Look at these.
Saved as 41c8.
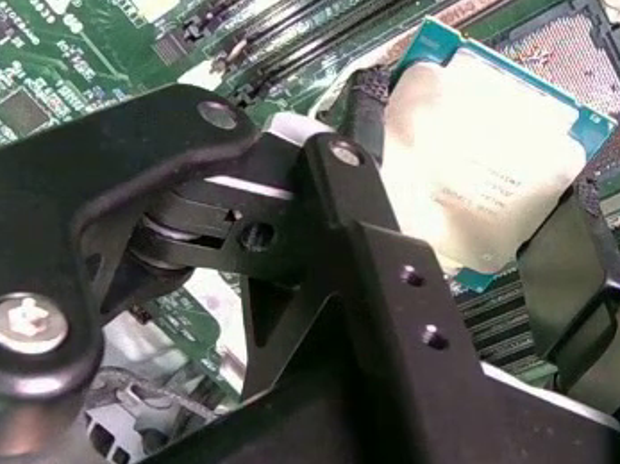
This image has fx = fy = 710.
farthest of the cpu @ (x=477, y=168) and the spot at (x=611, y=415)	The cpu @ (x=477, y=168).
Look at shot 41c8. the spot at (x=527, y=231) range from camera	15.0 cm.
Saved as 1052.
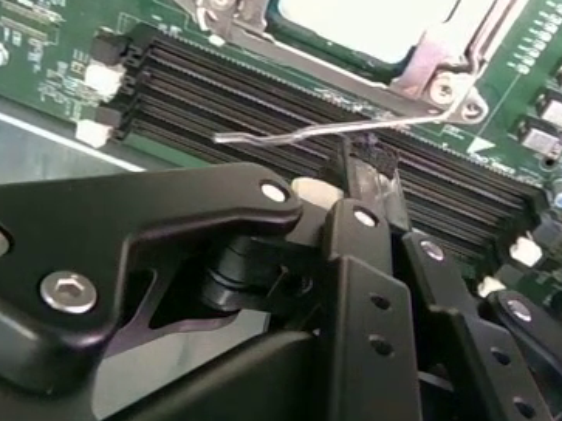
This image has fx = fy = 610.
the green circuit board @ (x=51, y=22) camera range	19.3 cm.
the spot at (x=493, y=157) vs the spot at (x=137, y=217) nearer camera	The spot at (x=137, y=217).
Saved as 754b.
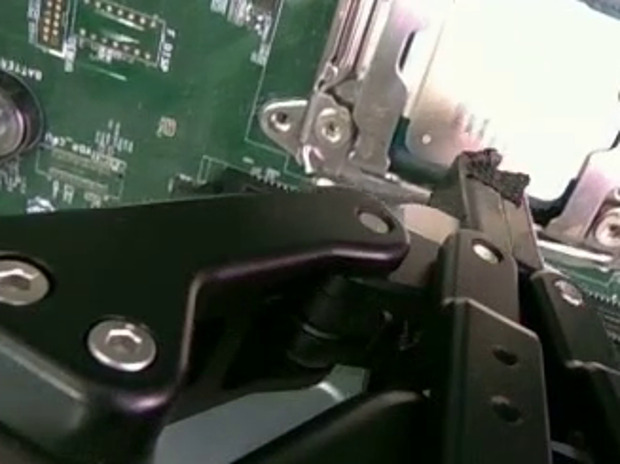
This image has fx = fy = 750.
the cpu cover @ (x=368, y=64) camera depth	16.1 cm.
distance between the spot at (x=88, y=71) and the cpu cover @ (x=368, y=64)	6.7 cm.
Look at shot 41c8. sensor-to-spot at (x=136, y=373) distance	29.1 cm.
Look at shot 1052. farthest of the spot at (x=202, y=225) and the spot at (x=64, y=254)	The spot at (x=202, y=225).
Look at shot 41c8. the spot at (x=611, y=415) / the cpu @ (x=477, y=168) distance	6.2 cm.
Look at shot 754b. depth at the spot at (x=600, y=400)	9.1 cm.
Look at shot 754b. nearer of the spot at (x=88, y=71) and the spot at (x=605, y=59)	The spot at (x=605, y=59).
